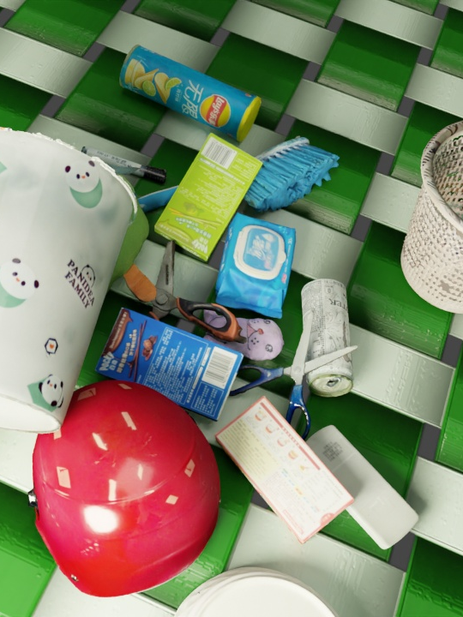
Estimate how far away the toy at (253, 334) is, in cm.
99.6
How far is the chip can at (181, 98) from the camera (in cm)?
120.4
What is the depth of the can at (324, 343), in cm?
100.0
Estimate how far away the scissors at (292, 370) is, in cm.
94.7
